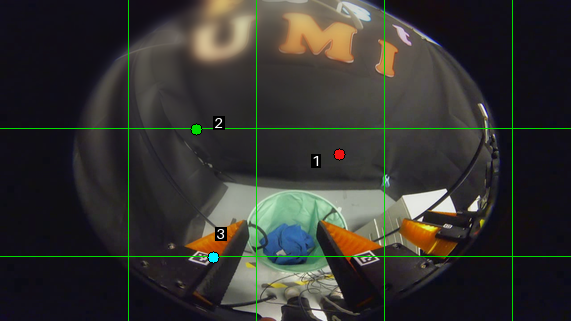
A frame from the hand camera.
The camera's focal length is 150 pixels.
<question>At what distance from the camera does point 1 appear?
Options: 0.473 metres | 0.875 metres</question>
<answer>0.875 metres</answer>
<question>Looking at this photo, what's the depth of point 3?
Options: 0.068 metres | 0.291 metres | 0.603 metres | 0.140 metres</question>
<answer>0.068 metres</answer>
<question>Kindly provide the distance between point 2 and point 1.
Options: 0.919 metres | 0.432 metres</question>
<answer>0.919 metres</answer>
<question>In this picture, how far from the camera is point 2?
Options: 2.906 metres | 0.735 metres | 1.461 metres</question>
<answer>0.735 metres</answer>
